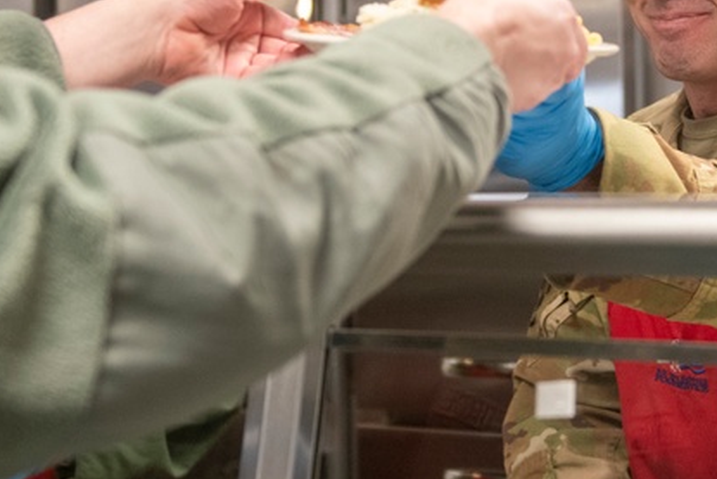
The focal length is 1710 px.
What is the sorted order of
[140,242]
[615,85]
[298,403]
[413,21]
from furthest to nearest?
[615,85] > [298,403] > [413,21] > [140,242]

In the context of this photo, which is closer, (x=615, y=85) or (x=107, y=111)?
(x=107, y=111)

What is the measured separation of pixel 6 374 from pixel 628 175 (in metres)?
0.87

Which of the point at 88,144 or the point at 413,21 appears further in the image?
the point at 413,21

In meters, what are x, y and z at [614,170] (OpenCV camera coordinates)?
(0.22, -0.06, 1.45)

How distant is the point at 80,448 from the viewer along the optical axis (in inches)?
28.7

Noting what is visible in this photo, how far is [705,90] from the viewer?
2.30m

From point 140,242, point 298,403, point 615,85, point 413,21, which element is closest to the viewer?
point 140,242

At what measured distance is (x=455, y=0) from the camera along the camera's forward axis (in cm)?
94

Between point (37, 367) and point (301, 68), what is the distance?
197mm

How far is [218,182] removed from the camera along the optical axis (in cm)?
71

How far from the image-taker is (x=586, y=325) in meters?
1.15

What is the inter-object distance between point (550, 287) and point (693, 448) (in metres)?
0.17

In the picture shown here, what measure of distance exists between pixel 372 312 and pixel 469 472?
0.50ft

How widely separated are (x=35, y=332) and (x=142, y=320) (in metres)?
0.04

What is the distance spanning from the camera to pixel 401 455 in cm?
124

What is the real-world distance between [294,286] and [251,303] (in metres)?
0.03

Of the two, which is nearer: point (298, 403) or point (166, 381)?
point (166, 381)

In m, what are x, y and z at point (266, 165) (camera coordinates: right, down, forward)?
(-0.04, -0.03, 0.72)

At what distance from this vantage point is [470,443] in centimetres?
119

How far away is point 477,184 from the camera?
2.78 ft

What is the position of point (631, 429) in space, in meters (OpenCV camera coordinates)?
(0.19, 0.13, 1.18)

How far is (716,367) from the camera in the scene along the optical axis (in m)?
1.05
